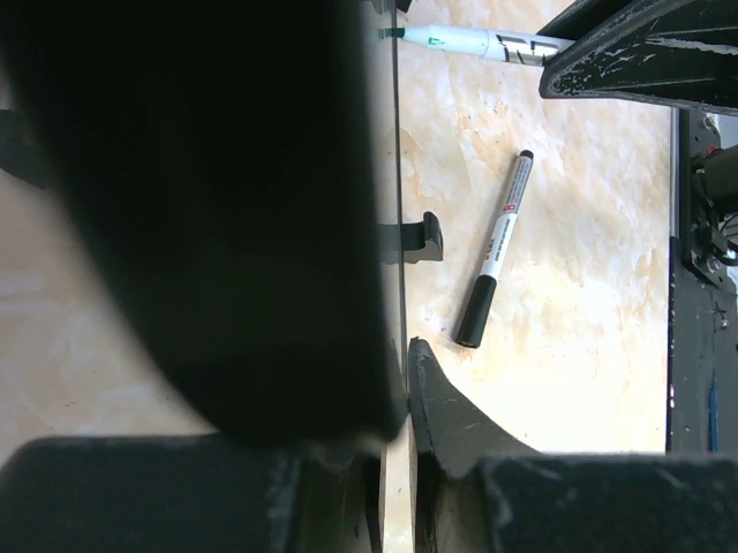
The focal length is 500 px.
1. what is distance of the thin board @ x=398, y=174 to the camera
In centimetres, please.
25.5 cm.
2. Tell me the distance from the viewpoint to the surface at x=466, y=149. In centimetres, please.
29.2 cm.
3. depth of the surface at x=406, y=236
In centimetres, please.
22.5 cm.
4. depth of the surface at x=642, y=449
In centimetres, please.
32.9 cm.
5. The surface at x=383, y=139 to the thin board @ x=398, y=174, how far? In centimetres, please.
1.9 cm.
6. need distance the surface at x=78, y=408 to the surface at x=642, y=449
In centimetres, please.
33.5 cm.
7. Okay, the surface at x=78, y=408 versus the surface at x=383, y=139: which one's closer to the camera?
The surface at x=78, y=408.
